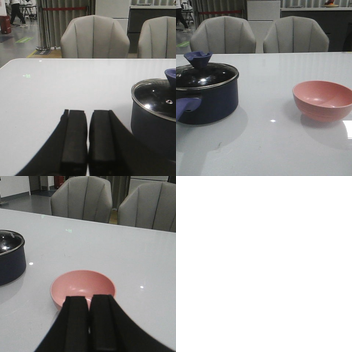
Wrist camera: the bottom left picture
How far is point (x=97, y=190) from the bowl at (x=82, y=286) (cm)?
106.9
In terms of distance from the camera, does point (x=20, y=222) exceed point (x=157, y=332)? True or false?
true
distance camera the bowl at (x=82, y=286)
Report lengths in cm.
42.6
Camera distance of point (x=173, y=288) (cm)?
47.4
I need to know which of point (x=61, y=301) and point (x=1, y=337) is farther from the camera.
point (x=61, y=301)
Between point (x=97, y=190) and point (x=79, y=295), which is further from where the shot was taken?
point (x=97, y=190)
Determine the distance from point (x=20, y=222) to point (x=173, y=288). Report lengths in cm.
72.2
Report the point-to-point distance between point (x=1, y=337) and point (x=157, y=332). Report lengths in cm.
29.0
